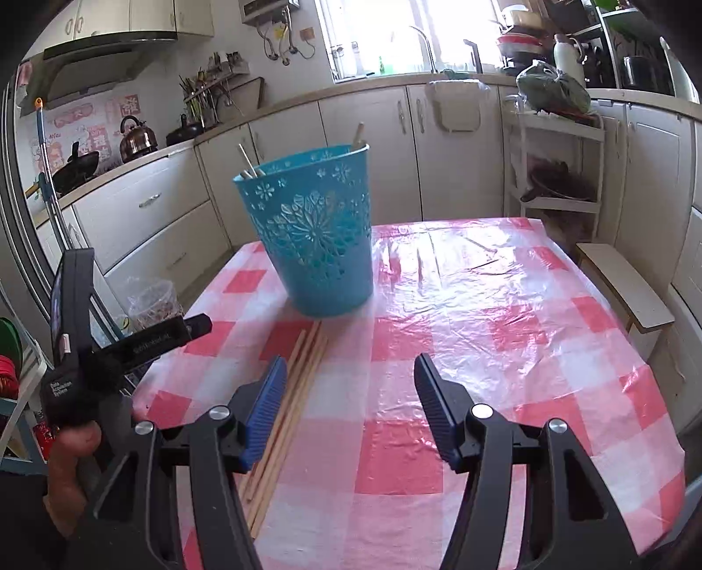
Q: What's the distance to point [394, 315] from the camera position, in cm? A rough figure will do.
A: Its depth is about 27 centimeters.
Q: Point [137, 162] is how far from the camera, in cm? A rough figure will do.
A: Close to 82 centimeters.
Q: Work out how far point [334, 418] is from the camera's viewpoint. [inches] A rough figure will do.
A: 7 inches.
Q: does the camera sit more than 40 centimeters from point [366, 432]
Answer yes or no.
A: no
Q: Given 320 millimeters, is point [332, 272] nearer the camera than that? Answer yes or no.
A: yes
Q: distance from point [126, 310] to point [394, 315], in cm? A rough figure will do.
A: Estimated: 108 centimeters.
